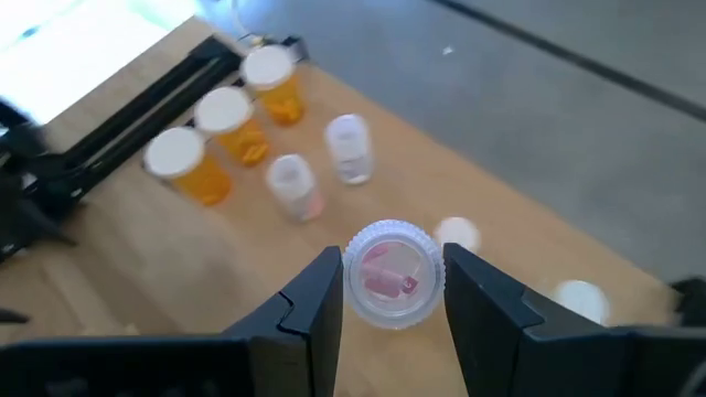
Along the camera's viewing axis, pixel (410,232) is 106 millimeters out.
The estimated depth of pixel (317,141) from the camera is 349 millimeters.
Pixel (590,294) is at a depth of 207 millimeters.
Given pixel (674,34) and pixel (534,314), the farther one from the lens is pixel (674,34).
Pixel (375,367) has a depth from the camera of 258 millimeters.
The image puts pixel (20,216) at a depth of 476 millimeters.
